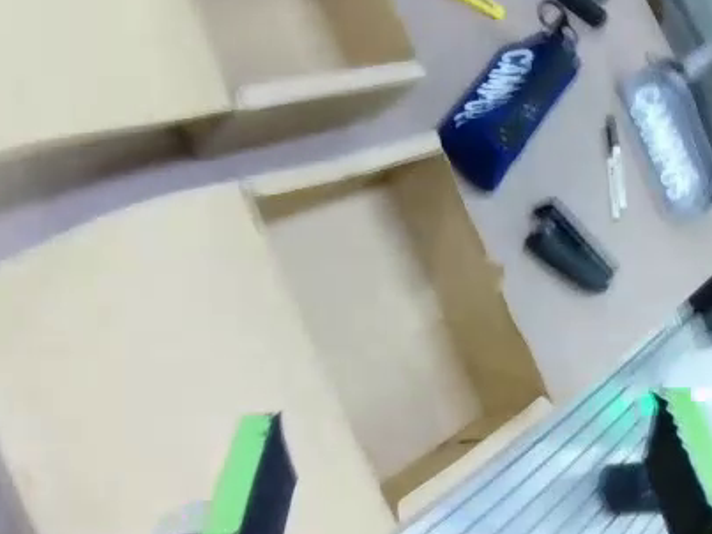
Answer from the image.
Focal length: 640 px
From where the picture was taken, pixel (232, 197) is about 0.391 m away.
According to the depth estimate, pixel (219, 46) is 0.514 m from the camera.
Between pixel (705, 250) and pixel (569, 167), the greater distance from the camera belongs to pixel (705, 250).
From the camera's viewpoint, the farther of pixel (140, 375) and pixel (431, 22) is pixel (431, 22).
